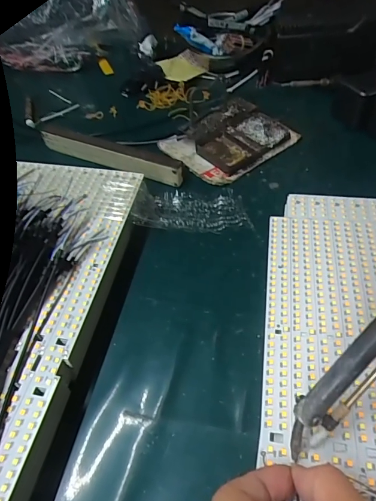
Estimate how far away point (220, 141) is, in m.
0.450
